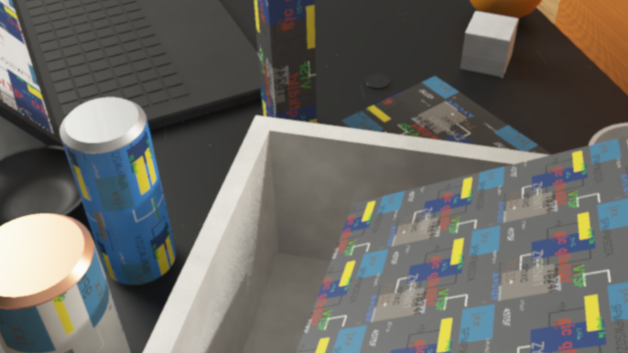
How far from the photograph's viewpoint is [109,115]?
452 mm

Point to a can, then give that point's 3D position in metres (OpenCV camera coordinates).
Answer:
[120,188], at (-0.121, 0.008, 0.456)

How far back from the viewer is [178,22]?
30.13 inches

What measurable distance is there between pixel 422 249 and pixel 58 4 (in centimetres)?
59.0

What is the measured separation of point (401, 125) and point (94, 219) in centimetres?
25.6

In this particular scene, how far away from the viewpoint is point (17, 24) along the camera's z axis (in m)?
0.749

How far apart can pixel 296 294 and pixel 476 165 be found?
159mm

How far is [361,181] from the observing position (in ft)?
1.550

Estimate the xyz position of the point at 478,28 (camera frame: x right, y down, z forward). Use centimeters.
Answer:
(15.4, -13.8, 68.9)

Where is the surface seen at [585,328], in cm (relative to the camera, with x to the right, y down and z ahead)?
(10.1, 5.7, 27.4)

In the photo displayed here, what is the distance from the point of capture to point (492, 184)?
393 millimetres

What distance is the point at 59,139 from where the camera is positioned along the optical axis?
62.5 cm

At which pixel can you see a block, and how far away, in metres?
(489, 43), 0.683 metres

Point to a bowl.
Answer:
(24, 187)

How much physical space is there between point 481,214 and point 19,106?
40.9cm

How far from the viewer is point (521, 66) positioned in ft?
2.345

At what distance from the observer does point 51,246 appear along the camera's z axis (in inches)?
15.33
